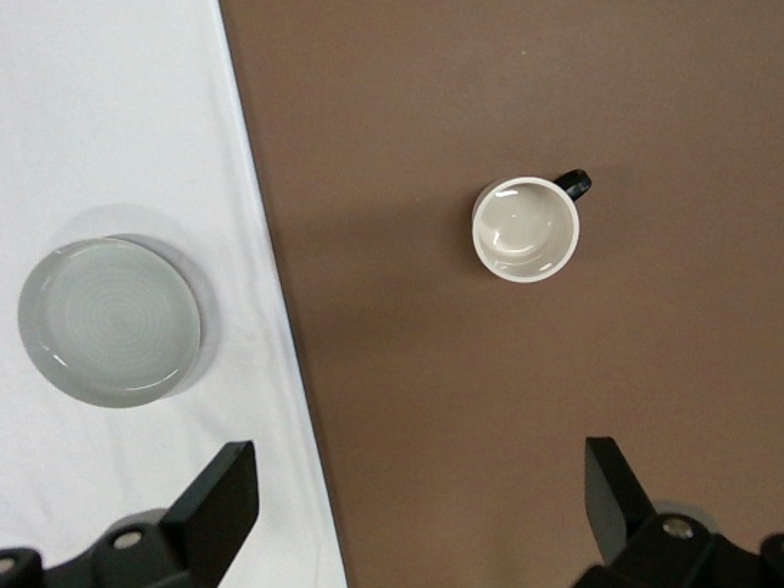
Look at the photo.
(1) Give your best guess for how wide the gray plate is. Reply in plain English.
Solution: Width-wise, the gray plate comes in at 19.4 centimetres.
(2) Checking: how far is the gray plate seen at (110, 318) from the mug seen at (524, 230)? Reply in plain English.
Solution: The gray plate and the mug are 44.1 centimetres apart.
